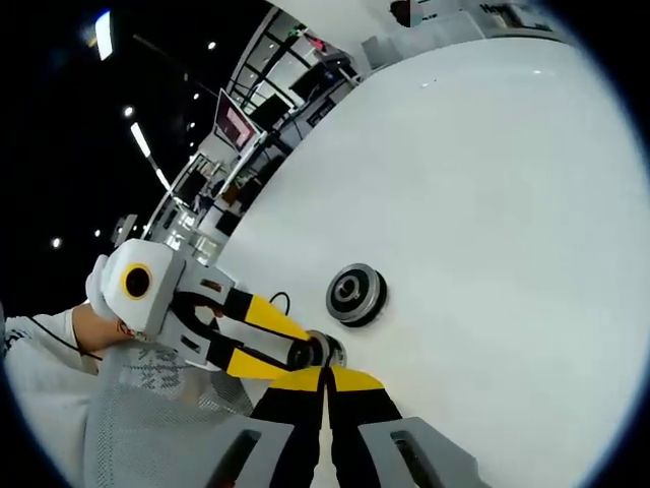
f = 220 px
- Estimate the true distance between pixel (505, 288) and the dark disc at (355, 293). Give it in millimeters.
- 93 mm.
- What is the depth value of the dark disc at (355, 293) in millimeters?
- 135 mm.
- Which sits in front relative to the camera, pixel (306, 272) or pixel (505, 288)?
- Pixel (505, 288).
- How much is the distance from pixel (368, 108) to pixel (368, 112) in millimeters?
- 41 mm.
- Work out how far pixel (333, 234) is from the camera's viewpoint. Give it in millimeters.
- 224 mm.
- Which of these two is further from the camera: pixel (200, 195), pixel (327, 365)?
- Pixel (200, 195).
